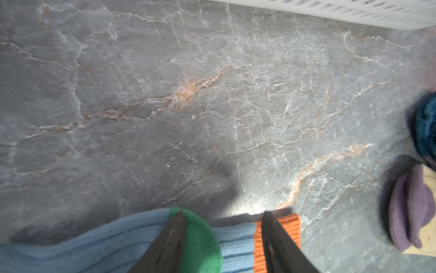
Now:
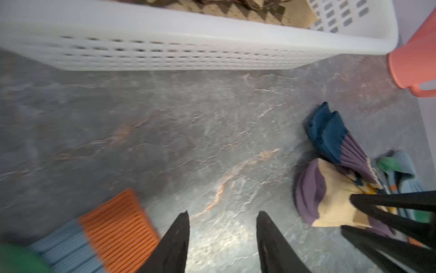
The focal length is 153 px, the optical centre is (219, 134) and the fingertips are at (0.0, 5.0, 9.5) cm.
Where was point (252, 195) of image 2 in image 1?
[332, 199]
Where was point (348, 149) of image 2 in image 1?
out of view
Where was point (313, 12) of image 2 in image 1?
out of view
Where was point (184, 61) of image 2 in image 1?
out of view
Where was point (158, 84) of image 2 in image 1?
[234, 29]
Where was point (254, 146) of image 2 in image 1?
[343, 136]
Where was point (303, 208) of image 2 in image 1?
[400, 230]
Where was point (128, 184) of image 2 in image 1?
[187, 163]
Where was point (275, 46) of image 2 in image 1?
out of view
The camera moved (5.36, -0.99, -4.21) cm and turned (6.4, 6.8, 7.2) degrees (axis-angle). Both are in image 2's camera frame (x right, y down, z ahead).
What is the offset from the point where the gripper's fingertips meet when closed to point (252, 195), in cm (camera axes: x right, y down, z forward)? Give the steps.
Match in image 1: (332, 199)
Lens distortion: small
Without the rotation = (332, 199) rotated by (-6.4, -6.8, -7.2) degrees = (318, 201)
Shift in x = 318 − 252 = 66 px
Pixels from centre = 318 − 219 = 99 px
Depth = (focal length × move right − pixels from centre × move ahead) / shift = (153 × 5.36 − 99 × (-4.21)) / 66 = (820.08 − (-416.79)) / 66 = 1236.87 / 66 = 18.7 cm
Right of the camera ≈ 4.0 cm
Down from the camera ≈ 6.9 cm
From the fingertips = (right, down, depth) − fingertips = (4.0, 6.9, 18.7) − (0.0, 5.0, 9.5) = (4.0, 1.9, 9.2) cm
Between the fingers? no
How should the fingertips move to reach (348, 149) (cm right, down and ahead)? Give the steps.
Match in image 1: out of view, so can't triangulate
Estimated depth ≈ 23.3 cm
Right of the camera ≈ 19.6 cm
Down from the camera ≈ 2.1 cm
From the fingertips = (right, down, depth) − fingertips = (19.6, 2.1, 23.3) − (0.0, 5.0, 9.5) = (19.6, -2.9, 13.8) cm
Between the fingers? no
